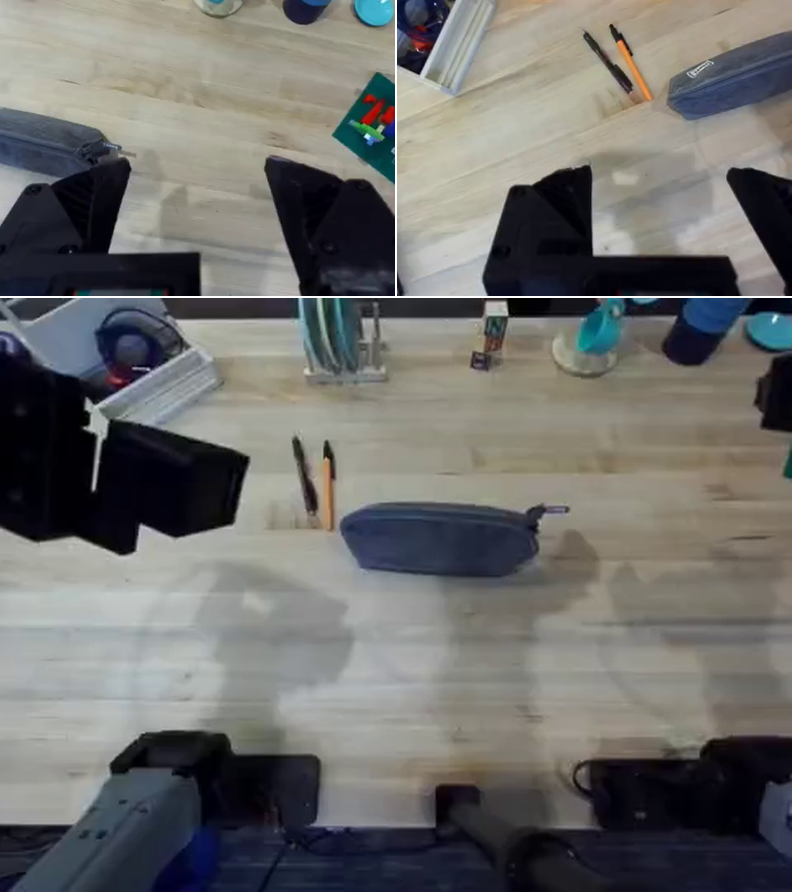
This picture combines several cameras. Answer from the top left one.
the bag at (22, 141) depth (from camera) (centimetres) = 39
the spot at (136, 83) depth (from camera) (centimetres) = 52
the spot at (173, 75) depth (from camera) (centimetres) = 53
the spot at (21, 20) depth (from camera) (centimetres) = 52
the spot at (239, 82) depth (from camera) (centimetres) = 54
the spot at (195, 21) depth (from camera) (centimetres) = 55
